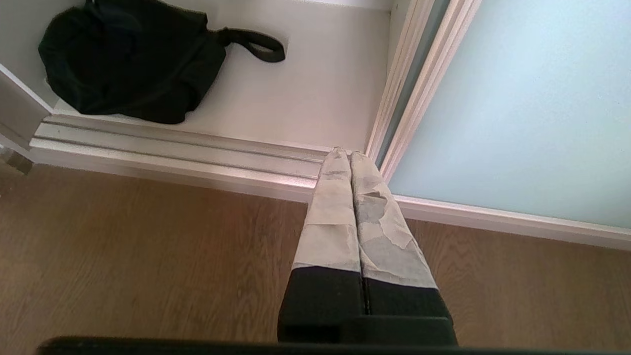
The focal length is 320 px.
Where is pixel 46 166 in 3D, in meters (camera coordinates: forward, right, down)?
(0.781, -0.659, -0.026)

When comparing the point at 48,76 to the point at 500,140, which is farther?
the point at 48,76

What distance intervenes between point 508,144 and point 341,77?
0.47 metres

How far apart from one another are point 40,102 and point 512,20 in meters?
0.92

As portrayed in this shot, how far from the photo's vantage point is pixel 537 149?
471mm

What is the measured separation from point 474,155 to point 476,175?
7.4cm

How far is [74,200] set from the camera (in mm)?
748

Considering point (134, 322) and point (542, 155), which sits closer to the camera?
point (542, 155)

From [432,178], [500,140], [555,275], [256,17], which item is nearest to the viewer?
[500,140]

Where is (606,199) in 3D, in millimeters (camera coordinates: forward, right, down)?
(587, 545, 40)

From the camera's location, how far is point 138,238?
71.6 cm

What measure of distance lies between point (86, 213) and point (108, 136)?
0.602 ft

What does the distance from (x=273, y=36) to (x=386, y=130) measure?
51.0cm

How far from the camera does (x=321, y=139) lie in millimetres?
752

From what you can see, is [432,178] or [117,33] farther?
[117,33]

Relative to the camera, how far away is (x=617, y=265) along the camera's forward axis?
29.36 inches

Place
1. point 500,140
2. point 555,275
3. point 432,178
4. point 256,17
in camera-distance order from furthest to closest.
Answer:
point 256,17 > point 555,275 > point 432,178 > point 500,140

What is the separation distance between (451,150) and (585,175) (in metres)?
0.24

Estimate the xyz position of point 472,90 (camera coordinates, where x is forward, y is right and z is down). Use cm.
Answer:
(38.3, 18.9, -10.5)

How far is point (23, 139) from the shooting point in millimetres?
718

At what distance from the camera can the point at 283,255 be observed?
716mm

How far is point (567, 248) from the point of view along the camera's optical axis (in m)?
0.76

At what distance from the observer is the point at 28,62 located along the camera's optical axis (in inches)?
26.95
